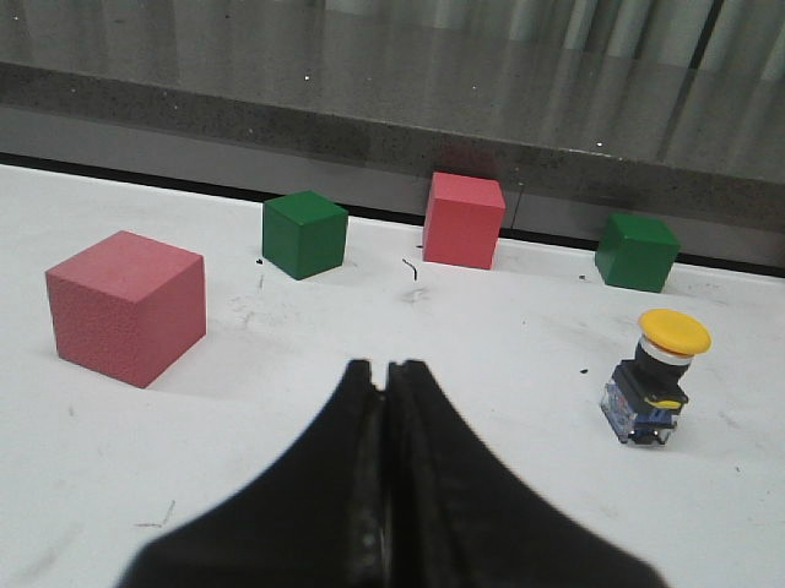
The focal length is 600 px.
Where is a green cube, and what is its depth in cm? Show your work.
Pixel: (637, 251)
Edges: (628, 288), (646, 216)
Apparent span = √((646 - 628)² + (288 - 216)²) = 74 px
Actual span ≈ 6.8 cm
Depth = focal length × actual span / apparent span = 600 × 6.8 / 74 = 55.1 cm
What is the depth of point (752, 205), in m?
0.550
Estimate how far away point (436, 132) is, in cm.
53.1
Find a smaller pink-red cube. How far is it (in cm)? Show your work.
Pixel: (465, 219)
Edges: (457, 265), (471, 176)
Apparent span = √((471 - 457)² + (265 - 176)²) = 90 px
Actual span ≈ 8.0 cm
Depth = focal length × actual span / apparent span = 600 × 8.0 / 90 = 53.3 cm
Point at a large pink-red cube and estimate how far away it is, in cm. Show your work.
Pixel: (126, 305)
Edges: (46, 280), (205, 333)
Apparent span = √((205 - 46)² + (333 - 280)²) = 168 px
Actual span ≈ 9.5 cm
Depth = focal length × actual span / apparent span = 600 × 9.5 / 168 = 33.9 cm
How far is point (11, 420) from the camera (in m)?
0.306
